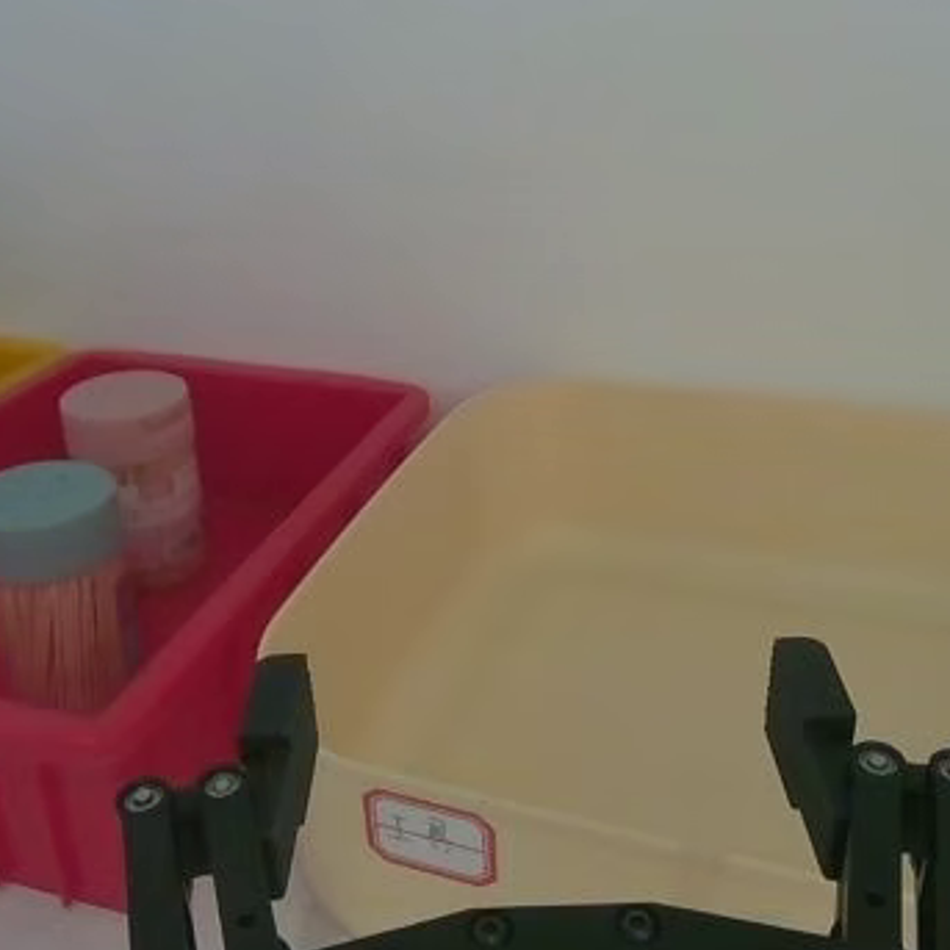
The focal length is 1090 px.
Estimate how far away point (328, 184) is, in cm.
45.8
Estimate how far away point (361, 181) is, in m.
0.453
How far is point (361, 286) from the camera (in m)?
0.473
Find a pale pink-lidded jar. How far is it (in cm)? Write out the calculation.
Location: (126, 422)
Endpoints: (119, 371), (154, 582)
Size in the image = sqrt((154 - 119)^2 + (582 - 371)^2) = 214 px
Real size ≈ 8.6 cm
Distance from the camera = focal length * real size / size in the image = 1090 * 8.6 / 214 = 43.8 cm
